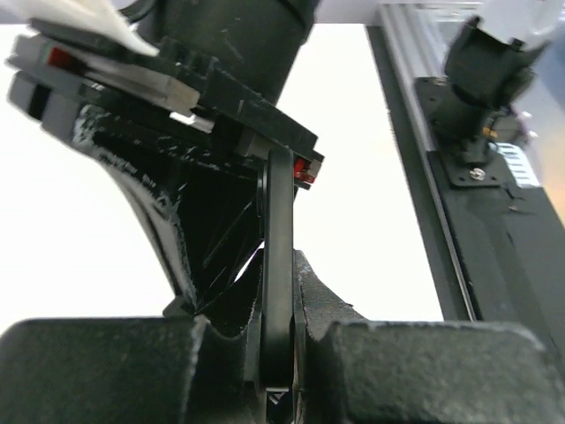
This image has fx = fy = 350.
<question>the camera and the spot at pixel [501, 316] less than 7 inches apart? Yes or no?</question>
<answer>no</answer>
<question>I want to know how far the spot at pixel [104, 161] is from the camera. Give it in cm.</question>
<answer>about 8.7 centimeters</answer>
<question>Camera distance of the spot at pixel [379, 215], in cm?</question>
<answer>about 40.1 centimeters</answer>
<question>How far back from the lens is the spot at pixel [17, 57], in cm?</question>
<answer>about 9.7 centimeters</answer>
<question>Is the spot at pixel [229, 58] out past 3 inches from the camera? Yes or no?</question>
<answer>yes</answer>
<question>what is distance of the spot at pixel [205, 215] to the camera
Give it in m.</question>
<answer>about 0.124 meters</answer>
